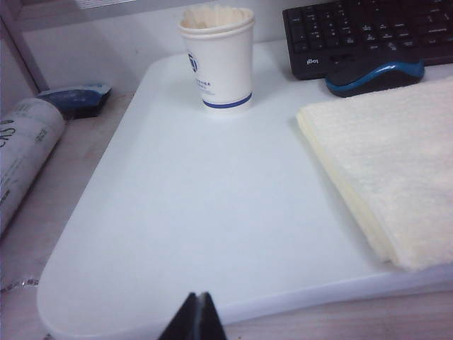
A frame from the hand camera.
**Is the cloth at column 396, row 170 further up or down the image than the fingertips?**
Up.

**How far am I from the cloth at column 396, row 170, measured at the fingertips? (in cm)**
17.3 centimetres.

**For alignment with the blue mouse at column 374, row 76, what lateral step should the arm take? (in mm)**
Right 148 millimetres.

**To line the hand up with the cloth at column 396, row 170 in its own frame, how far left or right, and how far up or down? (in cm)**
Right 11.7 centimetres, down 2.5 centimetres.

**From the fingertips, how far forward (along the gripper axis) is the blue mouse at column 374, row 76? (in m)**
0.262 metres.

